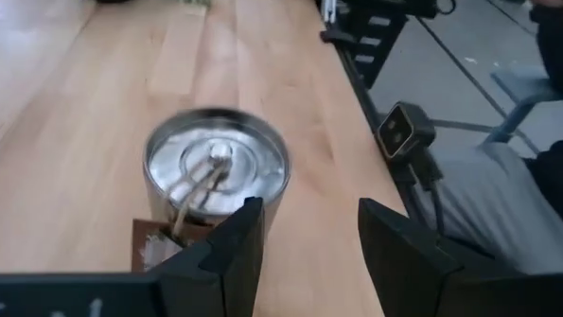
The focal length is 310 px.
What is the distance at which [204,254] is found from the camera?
65 millimetres

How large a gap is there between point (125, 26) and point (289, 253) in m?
0.361

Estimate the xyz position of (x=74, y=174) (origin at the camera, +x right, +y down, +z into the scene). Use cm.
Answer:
(-16.1, 1.3, 23.8)

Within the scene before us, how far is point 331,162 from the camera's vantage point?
0.305 m

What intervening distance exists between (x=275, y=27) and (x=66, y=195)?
37.7 cm

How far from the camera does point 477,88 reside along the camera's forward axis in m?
2.417

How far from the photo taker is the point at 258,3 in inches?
21.01

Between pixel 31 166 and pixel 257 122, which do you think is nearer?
pixel 257 122

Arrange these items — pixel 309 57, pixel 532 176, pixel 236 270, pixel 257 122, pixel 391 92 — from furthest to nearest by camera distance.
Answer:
pixel 391 92 → pixel 532 176 → pixel 309 57 → pixel 257 122 → pixel 236 270

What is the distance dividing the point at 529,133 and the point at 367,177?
2.310m

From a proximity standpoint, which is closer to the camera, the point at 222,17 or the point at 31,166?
the point at 31,166

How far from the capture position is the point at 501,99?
237.8cm

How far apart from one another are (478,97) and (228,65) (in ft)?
8.281

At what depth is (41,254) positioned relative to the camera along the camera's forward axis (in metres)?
0.194

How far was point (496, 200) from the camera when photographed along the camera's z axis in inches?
22.05

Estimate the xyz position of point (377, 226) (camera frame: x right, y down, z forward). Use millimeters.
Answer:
(28, 20, 88)

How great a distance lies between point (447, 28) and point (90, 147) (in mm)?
3685

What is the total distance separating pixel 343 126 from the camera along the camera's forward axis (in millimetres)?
347

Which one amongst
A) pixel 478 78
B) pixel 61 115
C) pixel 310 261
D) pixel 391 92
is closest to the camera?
pixel 310 261

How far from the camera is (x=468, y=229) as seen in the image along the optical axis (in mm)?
569

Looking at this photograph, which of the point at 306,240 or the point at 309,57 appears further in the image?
the point at 309,57

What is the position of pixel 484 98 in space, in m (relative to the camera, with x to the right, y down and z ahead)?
(1.574, -0.460, 2.335)

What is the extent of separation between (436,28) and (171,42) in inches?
133.31
